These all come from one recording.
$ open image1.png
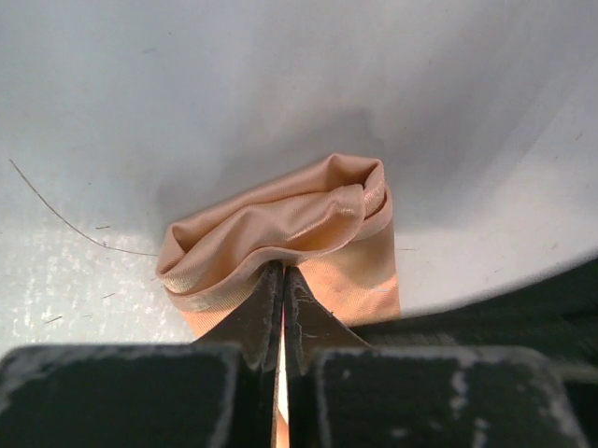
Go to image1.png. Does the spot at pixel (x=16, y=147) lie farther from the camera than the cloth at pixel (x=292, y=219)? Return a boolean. False
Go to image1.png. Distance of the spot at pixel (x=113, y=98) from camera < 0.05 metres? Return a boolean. False
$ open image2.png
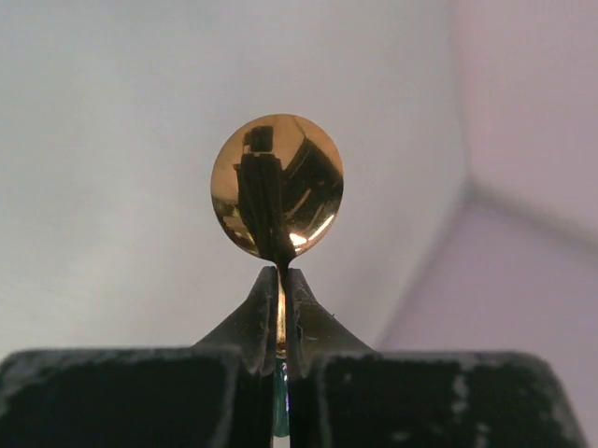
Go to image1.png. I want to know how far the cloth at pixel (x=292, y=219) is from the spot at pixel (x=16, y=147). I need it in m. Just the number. 0.076
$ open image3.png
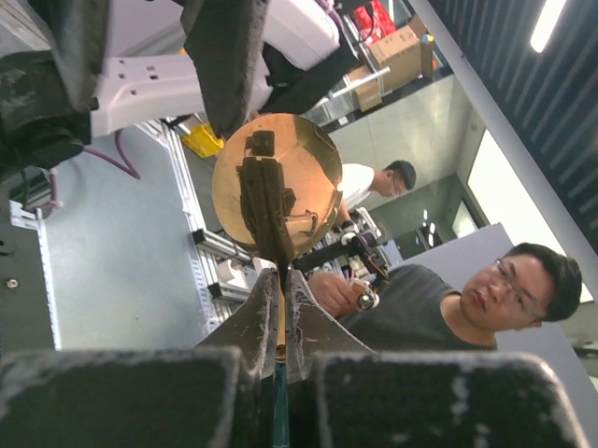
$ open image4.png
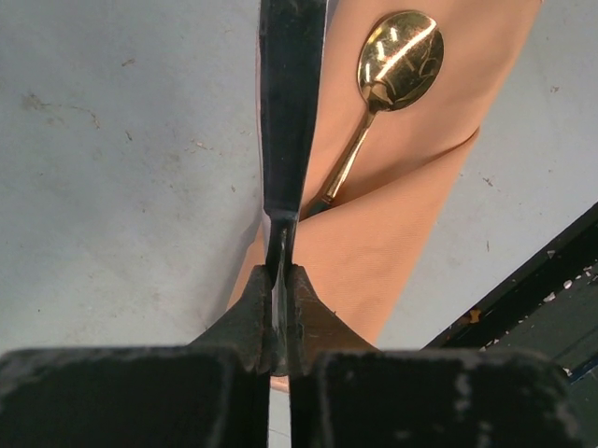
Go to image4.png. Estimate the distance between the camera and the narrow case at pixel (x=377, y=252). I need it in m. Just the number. 0.220
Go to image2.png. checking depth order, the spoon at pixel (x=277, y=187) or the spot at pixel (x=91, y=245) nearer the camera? spoon at pixel (x=277, y=187)
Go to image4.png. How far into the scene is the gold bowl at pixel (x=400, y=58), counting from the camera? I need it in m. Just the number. 0.196
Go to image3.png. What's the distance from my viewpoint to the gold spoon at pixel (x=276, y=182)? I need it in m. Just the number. 0.121
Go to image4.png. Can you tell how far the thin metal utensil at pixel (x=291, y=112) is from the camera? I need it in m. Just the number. 0.108
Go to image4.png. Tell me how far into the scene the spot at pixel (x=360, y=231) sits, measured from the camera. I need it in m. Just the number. 0.215
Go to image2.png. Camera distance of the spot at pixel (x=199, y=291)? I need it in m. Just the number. 0.282
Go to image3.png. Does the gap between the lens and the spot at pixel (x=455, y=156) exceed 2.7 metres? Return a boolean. True
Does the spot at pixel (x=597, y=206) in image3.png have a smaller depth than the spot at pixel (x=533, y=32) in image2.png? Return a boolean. False
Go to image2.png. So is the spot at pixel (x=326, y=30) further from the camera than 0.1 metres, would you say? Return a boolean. True
